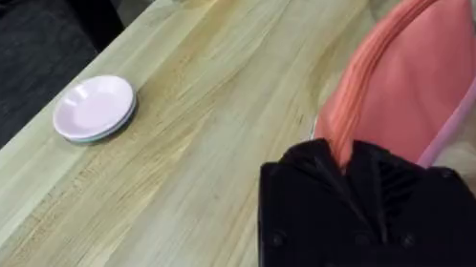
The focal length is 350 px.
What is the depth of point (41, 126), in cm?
35.4
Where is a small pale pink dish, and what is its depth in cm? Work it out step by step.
Position in the image: (94, 108)
Endpoints: (56, 129), (131, 87)
Size in the image = √((131 − 56)² + (129 − 87)²) = 86 px
True size ≈ 7.8 cm
Distance = focal length × true size / size in the image = 350 × 7.8 / 86 = 31.7 cm
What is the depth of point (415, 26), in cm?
22.7
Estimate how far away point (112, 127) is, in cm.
32.2
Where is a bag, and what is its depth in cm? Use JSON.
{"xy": [400, 103], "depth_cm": 21.9}
